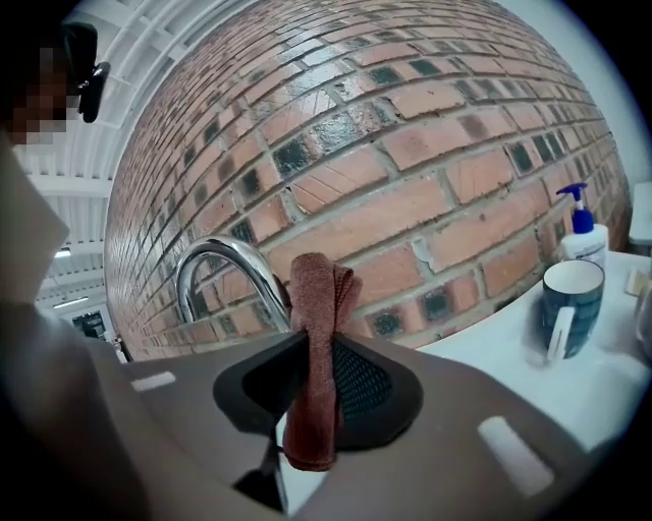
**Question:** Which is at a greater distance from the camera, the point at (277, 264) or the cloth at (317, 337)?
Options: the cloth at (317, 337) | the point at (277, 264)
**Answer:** the point at (277, 264)

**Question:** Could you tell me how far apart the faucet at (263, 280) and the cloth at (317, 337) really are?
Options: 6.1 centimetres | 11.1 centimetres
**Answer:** 6.1 centimetres

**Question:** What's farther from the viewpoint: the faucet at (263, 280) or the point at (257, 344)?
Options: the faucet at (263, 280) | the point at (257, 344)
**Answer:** the faucet at (263, 280)

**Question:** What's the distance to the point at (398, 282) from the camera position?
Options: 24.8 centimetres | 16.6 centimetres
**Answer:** 16.6 centimetres

